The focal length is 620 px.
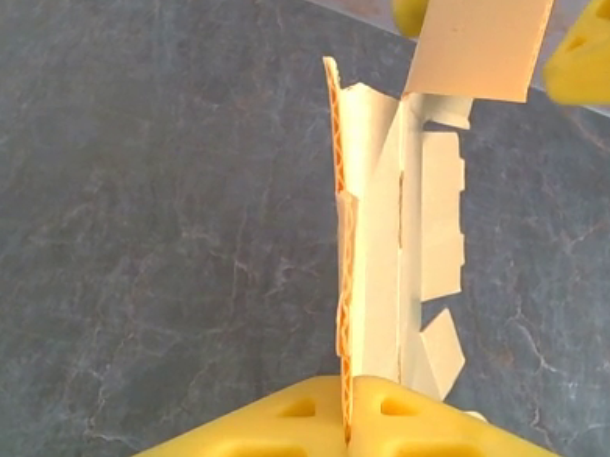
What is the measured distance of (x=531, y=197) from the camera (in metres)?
0.527

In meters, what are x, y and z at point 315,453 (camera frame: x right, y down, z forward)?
(0.001, 0.025, 0.071)

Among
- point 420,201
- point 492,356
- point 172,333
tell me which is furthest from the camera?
point 492,356

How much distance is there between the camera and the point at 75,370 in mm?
367

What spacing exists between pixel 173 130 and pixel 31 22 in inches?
7.58

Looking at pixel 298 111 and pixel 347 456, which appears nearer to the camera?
pixel 347 456

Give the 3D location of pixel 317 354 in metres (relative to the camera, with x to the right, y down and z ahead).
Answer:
(0.008, 0.080, 0.398)

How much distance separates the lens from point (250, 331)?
40.1 cm

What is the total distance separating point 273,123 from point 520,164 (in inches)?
9.01

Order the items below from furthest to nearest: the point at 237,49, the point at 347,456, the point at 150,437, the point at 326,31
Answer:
1. the point at 326,31
2. the point at 237,49
3. the point at 150,437
4. the point at 347,456

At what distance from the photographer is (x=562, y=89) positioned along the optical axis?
0.606 ft

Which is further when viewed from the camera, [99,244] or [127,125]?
[127,125]

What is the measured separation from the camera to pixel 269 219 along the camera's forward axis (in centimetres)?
46.3

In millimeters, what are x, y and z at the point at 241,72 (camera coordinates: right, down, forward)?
(-60, -147, 572)

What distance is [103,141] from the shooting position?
0.485 metres

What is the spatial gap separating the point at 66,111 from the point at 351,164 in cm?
45.2

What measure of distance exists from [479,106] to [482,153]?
0.239ft

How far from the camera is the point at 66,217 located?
1.422ft

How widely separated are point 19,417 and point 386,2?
0.601 metres

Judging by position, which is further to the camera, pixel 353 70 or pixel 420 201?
pixel 353 70

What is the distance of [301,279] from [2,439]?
0.197m

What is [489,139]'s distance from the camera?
57.0 cm

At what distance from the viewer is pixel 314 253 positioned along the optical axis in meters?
0.449
